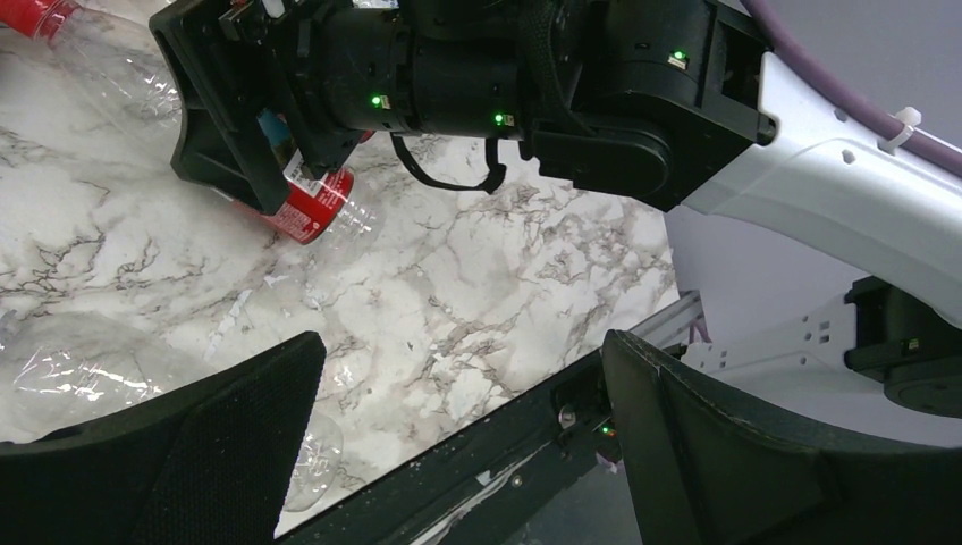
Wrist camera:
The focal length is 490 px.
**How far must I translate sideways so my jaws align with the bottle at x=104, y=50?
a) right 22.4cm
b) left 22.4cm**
b)

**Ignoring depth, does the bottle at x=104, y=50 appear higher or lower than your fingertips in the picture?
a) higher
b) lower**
a)

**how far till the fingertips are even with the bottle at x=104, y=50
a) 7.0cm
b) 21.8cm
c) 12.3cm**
b)

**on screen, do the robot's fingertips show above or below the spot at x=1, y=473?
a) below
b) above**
b)

